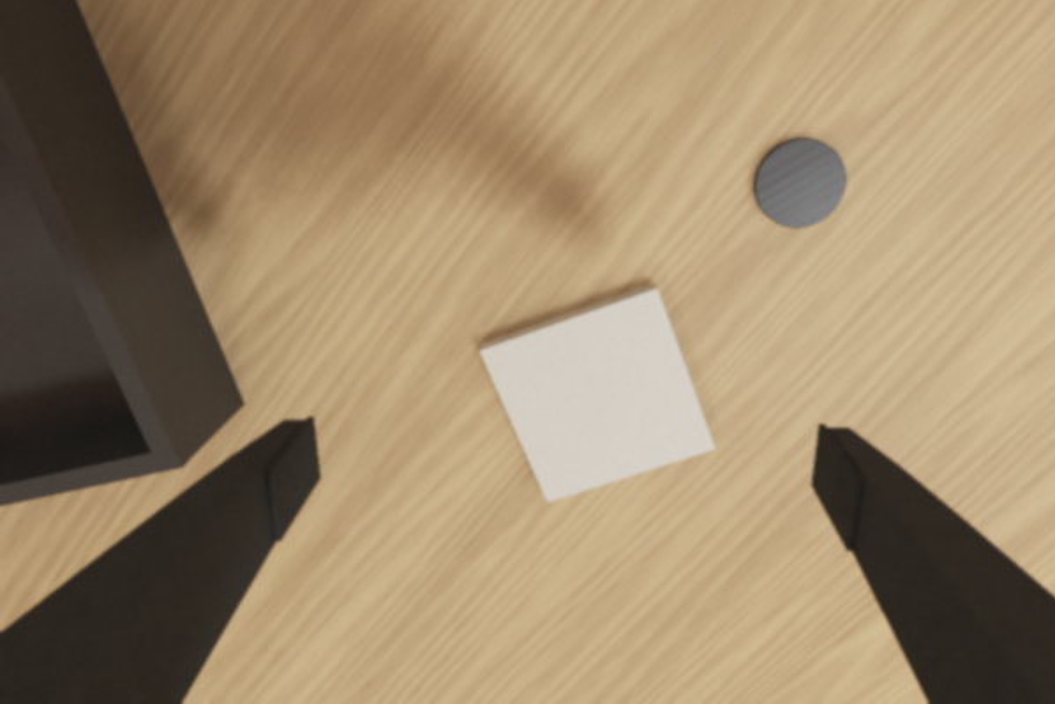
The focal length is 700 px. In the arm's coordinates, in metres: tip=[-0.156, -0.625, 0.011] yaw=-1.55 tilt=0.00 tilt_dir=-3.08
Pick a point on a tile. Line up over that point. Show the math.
Tile: at (598, 394)
Where the gripper would land: (570, 311)
Gap right in the picture ≈ 0.008 m
Gap up in the picture ≈ -0.021 m
Picture right, in the arm's axes = (cos(yaw), sin(yaw)) = (cos(-1.55), sin(-1.55)) = (0.021, -1.000)
Picture up, in the arm's axes = (-sin(yaw), cos(yaw)) = (1.000, 0.021)
Move = gap right × picture right + gap up × picture up = 0.008 × (0.021, -1.000) + (-0.021) × (1.000, 0.021) = (-0.021, -0.008) m
Goal = tip + move = (-0.156, -0.625) + (-0.021, -0.008) = (-0.177, -0.633) m
Distance to move = √((-0.021)² + (-0.008)²) = 0.022 m
Lined up before moving (within 0.02 m)? 0.022 ≥ 0.02, so no
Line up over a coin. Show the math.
Coin: at (800, 182)
Where the gripper would land: (570, 311)
Gap right in the picture ≈ 0.054 m
Gap up in the picture ≈ 0.034 m
Picture right, in the arm's axes = (cos(yaw), sin(yaw)) = (cos(-1.55), sin(-1.55)) = (0.021, -1.000)
Picture up, in the arm's axes = (-sin(yaw), cos(yaw)) = (1.000, 0.021)
Move = gap right × picture right + gap up × picture up = 0.054 × (0.021, -1.000) + 0.034 × (1.000, 0.021) = (0.035, -0.053) m
Goal = tip + move = (-0.156, -0.625) + (0.035, -0.053) = (-0.121, -0.678) m
Distance to move = √(0.035² + (-0.053)²) = 0.064 m
Lined up before moving (within 0.02 m)? 0.064 ≥ 0.02, so no
